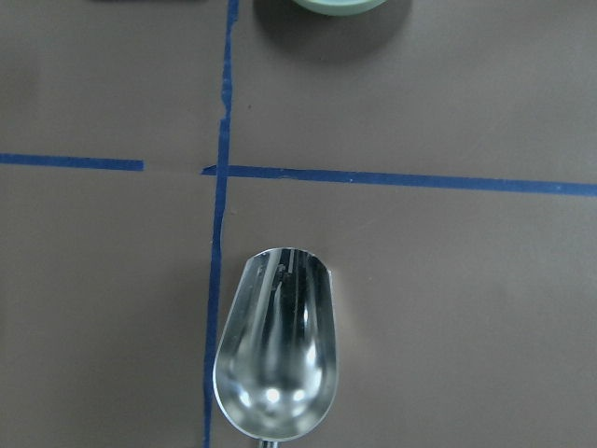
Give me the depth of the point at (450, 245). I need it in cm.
36.6 cm
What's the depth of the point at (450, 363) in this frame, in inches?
14.4 in
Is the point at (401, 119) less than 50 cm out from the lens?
Yes
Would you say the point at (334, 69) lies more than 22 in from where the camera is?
No
